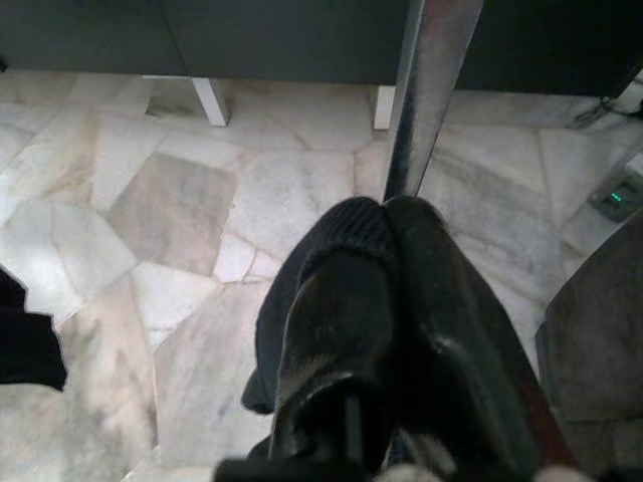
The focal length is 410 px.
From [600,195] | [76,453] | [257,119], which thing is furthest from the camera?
[257,119]

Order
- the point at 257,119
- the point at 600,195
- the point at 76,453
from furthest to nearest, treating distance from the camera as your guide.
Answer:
the point at 257,119 → the point at 600,195 → the point at 76,453

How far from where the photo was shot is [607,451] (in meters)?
0.464

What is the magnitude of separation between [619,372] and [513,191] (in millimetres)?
478

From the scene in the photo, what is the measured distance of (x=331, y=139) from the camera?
952 millimetres

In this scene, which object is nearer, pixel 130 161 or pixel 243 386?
pixel 243 386

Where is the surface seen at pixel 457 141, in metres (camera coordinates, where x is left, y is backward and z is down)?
(-0.308, -0.926, -0.217)

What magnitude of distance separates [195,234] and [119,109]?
1.422ft

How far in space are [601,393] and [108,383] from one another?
768mm

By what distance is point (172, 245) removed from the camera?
0.856 meters

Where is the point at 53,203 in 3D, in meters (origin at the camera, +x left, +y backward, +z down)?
(0.604, -0.917, -0.075)

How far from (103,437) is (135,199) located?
0.479 m

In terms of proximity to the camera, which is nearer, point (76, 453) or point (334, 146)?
point (76, 453)

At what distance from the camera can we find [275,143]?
3.135 ft

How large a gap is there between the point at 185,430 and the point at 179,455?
3.8 centimetres

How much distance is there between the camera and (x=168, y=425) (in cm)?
70.1

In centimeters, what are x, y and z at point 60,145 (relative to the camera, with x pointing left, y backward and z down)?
(63.5, -99.0, -22.3)

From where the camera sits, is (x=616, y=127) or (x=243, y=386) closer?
(x=243, y=386)

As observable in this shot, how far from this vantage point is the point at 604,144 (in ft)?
2.941

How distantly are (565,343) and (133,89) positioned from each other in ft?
3.625

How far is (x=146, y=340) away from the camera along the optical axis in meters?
0.770

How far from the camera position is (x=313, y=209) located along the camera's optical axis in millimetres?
872

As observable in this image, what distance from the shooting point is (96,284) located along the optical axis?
0.827m
